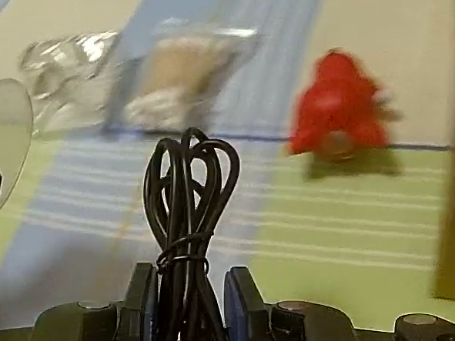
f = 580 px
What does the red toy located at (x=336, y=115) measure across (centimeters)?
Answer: My estimate is 4.3 centimeters.
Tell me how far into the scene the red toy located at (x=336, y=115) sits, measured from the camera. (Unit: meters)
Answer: Roughly 0.286 meters.
